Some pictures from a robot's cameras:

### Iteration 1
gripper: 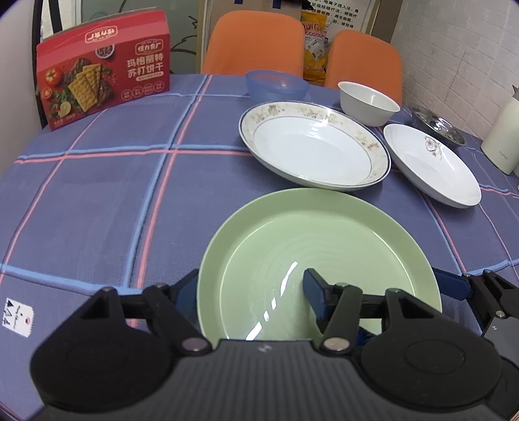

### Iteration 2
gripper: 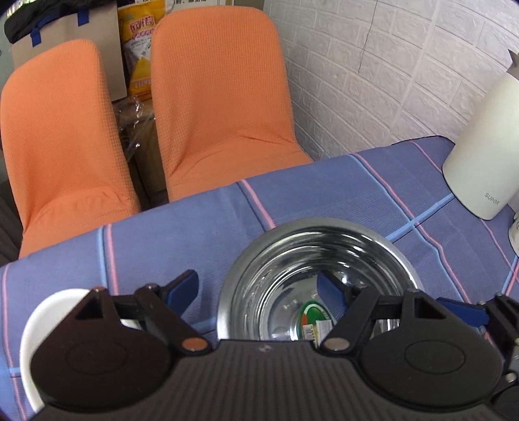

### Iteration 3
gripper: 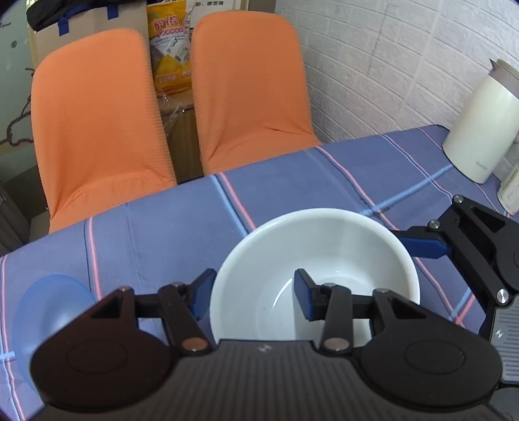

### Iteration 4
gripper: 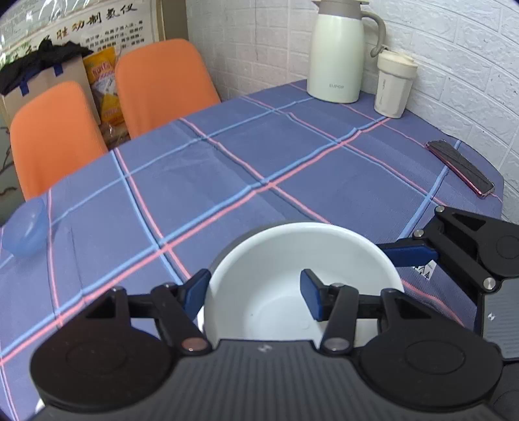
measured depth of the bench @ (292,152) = 34.8 centimeters.
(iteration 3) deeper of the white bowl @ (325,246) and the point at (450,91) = The point at (450,91).
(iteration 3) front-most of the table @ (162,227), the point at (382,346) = The point at (382,346).
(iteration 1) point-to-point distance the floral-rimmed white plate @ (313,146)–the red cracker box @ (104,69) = 33.5 centimeters.
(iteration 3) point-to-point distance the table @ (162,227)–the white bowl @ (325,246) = 15.1 centimeters.
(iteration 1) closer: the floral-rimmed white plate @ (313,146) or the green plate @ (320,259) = The green plate.
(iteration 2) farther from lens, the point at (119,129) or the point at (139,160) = The point at (139,160).
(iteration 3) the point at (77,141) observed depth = 44.2 centimeters.
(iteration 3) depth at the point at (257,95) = 64.6 centimeters.
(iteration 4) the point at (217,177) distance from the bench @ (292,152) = 11.7 centimeters.
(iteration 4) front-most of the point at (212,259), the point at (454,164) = The point at (212,259).
